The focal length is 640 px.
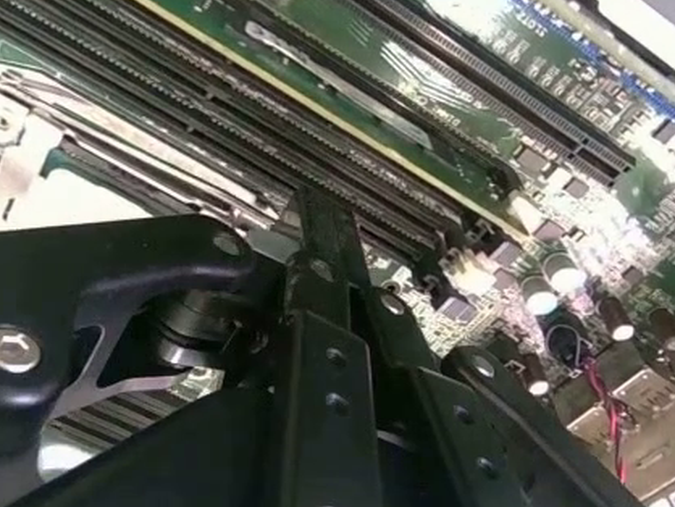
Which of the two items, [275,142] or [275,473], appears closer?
[275,473]

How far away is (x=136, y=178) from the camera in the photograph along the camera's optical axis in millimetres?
165

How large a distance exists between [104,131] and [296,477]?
120 mm

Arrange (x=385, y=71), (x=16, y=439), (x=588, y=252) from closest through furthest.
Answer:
(x=16, y=439) → (x=385, y=71) → (x=588, y=252)

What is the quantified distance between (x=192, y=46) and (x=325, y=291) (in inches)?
2.81

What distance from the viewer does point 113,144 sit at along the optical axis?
6.32 inches

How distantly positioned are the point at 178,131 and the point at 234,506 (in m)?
0.113

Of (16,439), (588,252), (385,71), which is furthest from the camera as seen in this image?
(588,252)

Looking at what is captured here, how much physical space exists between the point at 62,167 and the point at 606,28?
0.130 metres

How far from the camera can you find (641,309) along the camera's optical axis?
0.196 metres

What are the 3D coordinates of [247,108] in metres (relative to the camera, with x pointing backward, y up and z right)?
(-0.157, 0.036, -0.022)

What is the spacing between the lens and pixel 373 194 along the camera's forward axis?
17.1cm

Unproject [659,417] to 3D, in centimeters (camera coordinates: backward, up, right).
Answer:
(-19.5, -4.8, 9.4)

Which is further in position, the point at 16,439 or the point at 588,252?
the point at 588,252

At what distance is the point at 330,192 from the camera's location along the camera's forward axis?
172 mm

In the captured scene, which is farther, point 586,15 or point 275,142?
point 275,142

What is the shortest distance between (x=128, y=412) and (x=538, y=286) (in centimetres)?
14.1

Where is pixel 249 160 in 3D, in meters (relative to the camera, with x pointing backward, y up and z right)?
(-0.166, 0.024, -0.023)

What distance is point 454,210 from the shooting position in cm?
17.2

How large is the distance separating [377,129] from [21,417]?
11.3 cm

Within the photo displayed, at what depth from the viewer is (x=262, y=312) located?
0.112 meters

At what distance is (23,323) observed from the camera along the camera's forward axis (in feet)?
0.232

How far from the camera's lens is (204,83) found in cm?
15.3
